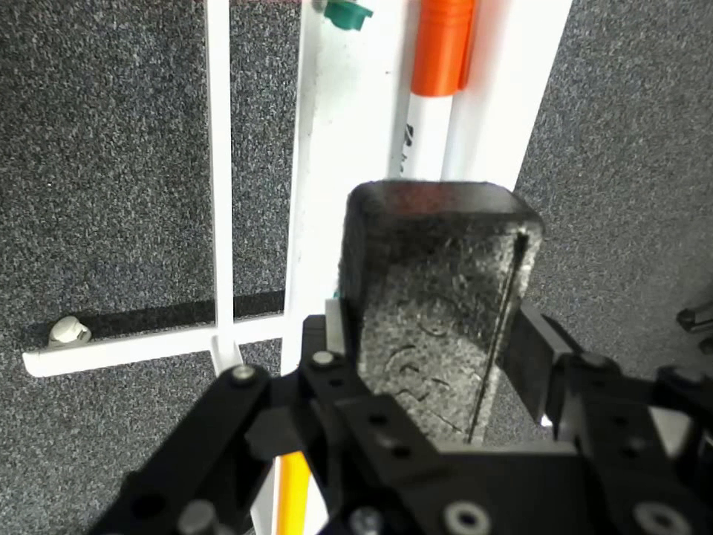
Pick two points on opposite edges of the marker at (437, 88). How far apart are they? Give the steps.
Real size: about 1.7 cm
Edges: (411, 85), (456, 91)
Size in the image = sqrt((456 - 411)^2 + (91 - 85)^2) = 45 px
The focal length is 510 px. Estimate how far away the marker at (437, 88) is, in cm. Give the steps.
Distance = focal length * real size / size in the image = 510 * 1.7 / 45 = 19.3 cm
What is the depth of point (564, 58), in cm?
115.9
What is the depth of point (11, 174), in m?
0.889
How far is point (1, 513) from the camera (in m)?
1.300
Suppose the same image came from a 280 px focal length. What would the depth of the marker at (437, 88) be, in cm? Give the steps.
Distance = focal length * real size / size in the image = 280 * 1.7 / 45 = 10.6 cm
